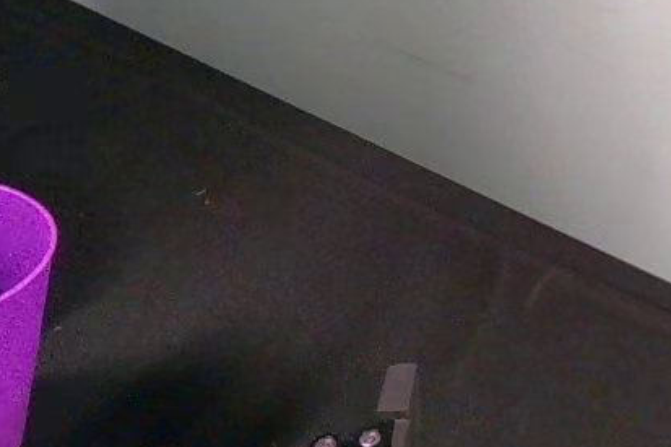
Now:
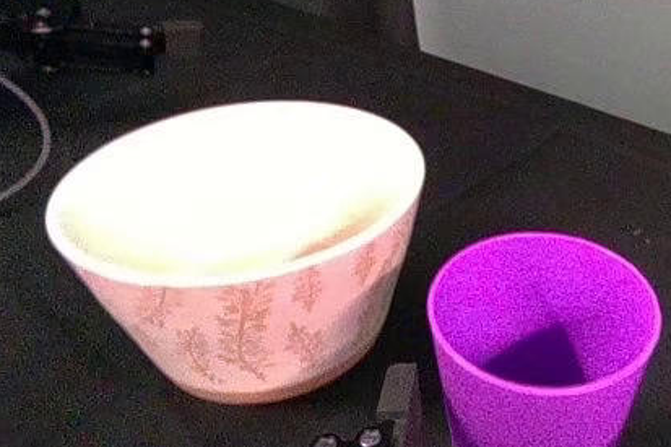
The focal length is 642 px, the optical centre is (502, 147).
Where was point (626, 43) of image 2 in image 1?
[297, 8]
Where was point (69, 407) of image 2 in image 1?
out of view
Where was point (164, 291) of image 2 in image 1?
out of view
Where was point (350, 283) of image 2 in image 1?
out of view
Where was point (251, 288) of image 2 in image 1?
out of view
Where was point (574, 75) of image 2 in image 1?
[243, 35]
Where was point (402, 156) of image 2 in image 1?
out of view
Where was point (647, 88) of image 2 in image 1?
[316, 58]
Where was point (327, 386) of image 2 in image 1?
out of view
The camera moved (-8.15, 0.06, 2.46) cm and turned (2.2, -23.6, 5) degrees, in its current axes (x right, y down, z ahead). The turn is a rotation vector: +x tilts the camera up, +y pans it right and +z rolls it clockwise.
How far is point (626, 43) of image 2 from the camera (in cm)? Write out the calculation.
In image 1: (297, 8)
Lens distortion: small
With the camera's turn undone = (297, 8) rotated by (-2.2, 23.6, -5) degrees = (559, 46)
Shift in x = 559 - 626 = -67 px
Pixels from centre = 559 - 502 = 57 px
Depth = (focal length * move right - pixels from centre * move ahead) / shift = (642 * (-8.15) - 57 * 2.46) / (-67) = (-5232.3 - 140.22) / (-67) = -5372.52 / (-67) = 80.2 cm
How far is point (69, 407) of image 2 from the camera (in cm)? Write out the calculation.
In image 1: out of view, so can't triangulate
Depth ~ 24.9 cm
